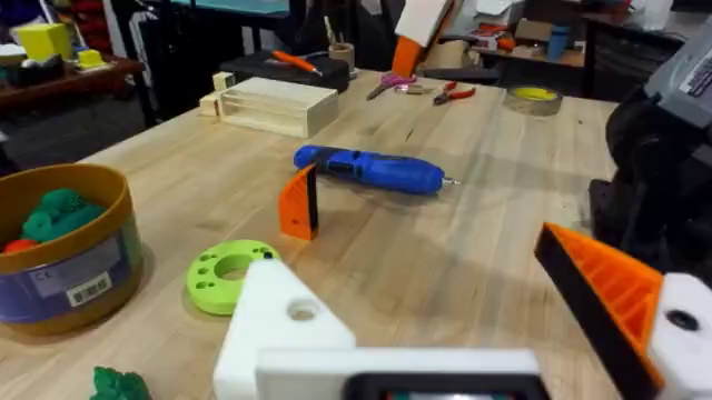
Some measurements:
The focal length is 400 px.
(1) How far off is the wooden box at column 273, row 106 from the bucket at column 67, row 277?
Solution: Approximately 44.7 centimeters
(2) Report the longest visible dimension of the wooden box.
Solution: Approximately 21.3 centimeters
